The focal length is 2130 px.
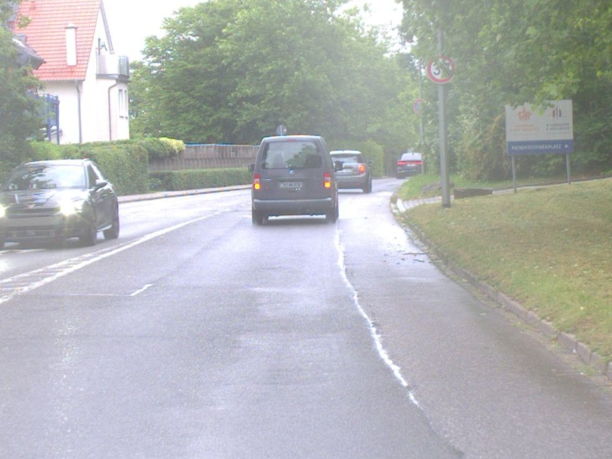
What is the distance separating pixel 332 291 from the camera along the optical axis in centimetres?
2314

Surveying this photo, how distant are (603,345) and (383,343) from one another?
228cm

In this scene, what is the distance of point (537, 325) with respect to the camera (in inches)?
717

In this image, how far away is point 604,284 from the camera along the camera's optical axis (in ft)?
65.1

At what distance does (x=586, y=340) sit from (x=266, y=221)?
2723 cm

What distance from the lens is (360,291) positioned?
75.8ft

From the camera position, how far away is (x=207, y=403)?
12824 mm

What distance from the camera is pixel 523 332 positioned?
703 inches

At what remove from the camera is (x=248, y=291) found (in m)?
23.1

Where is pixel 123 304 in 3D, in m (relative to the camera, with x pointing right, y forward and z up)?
(-1.79, 20.92, -0.73)

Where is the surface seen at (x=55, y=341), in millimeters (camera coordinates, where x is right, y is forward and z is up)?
(-1993, 16956, -883)

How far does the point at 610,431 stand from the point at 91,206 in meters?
24.2

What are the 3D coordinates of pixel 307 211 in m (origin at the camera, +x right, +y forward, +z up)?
(0.02, 43.25, 0.36)

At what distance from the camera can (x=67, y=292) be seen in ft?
74.5

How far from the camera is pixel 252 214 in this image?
4339 centimetres

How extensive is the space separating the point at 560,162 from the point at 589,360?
42.3m
